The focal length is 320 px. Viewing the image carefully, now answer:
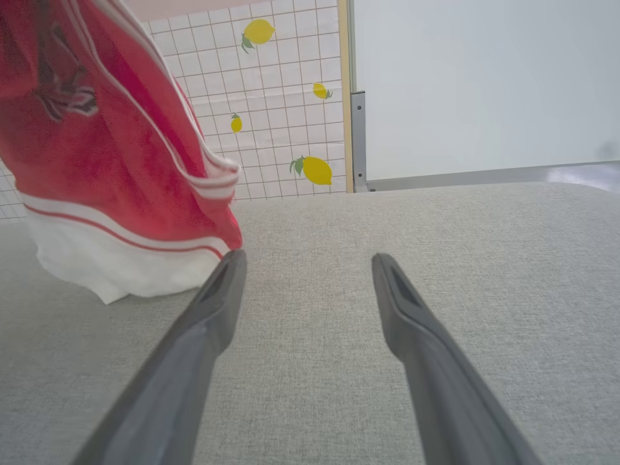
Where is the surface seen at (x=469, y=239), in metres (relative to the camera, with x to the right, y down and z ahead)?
(0.152, 0.007, 0.307)

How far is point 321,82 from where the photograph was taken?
78.9 cm

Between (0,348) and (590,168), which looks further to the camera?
(590,168)

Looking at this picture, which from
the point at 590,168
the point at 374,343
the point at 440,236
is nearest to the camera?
the point at 374,343

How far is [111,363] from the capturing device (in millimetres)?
217

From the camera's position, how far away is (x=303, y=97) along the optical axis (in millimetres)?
807

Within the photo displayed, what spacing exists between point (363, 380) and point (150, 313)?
6.86 inches

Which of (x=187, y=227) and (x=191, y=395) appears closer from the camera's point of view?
(x=191, y=395)

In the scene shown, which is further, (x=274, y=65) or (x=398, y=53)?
(x=398, y=53)

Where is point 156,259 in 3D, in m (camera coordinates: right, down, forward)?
(-0.116, 0.021, 0.238)

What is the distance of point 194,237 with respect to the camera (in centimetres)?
23.3

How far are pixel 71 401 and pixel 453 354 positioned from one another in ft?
0.78

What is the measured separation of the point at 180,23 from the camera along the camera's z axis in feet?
2.38

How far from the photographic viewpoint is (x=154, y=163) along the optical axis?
0.19m

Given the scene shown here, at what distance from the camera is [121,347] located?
0.748 ft

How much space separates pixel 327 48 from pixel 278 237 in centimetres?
60.8

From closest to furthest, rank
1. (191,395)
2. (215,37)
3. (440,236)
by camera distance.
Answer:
1. (191,395)
2. (440,236)
3. (215,37)

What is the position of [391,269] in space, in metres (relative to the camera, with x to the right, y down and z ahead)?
(0.025, 0.011, 0.099)

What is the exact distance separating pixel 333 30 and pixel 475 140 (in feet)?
1.92

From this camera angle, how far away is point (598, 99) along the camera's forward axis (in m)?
0.94

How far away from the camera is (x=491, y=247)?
0.967 ft

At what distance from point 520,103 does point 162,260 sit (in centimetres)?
111.7

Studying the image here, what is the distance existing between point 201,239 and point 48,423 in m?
0.15
